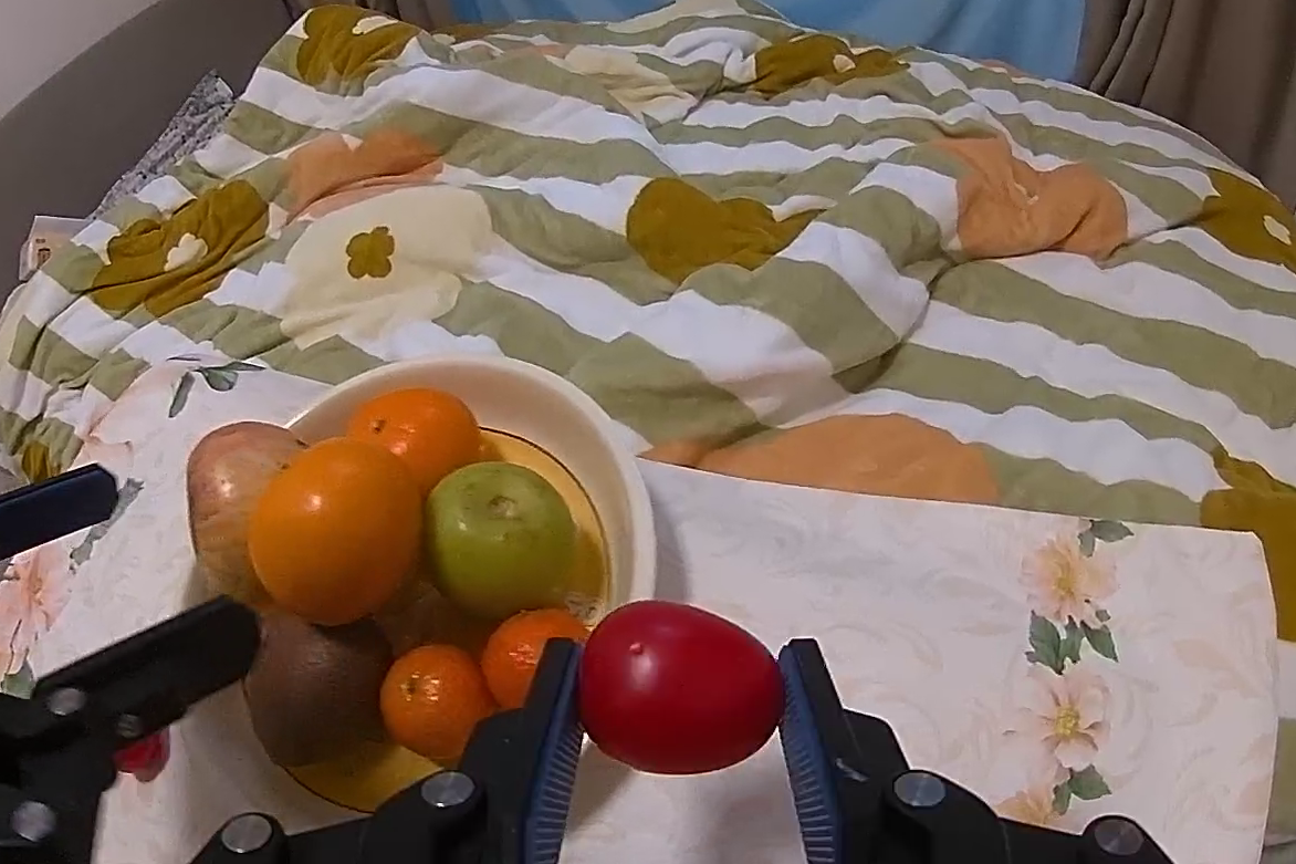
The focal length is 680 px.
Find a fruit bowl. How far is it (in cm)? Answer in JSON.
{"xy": [537, 420], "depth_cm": 26.2}
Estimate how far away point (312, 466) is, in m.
0.174
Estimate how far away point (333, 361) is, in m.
0.617
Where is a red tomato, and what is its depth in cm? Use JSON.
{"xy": [678, 690], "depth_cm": 10.1}
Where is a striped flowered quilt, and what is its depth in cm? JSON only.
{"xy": [801, 256], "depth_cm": 51.1}
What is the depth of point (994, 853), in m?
0.062
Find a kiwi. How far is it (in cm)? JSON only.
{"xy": [316, 680], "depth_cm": 18.3}
